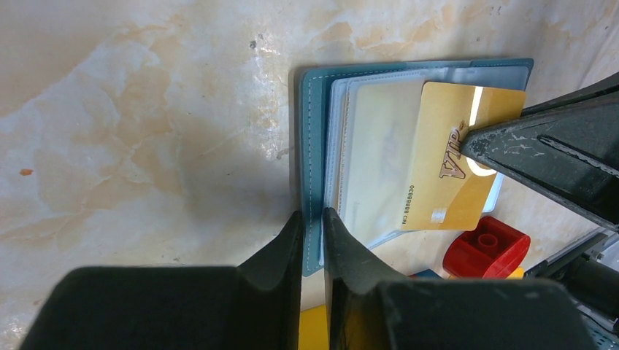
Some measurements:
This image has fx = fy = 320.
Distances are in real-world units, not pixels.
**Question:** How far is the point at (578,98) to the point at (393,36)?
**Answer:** roughly 9.9 centimeters

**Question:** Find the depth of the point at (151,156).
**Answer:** roughly 10.8 centimeters

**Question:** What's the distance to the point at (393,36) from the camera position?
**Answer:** roughly 14.1 centimeters

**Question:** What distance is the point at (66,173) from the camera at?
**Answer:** roughly 9.7 centimeters

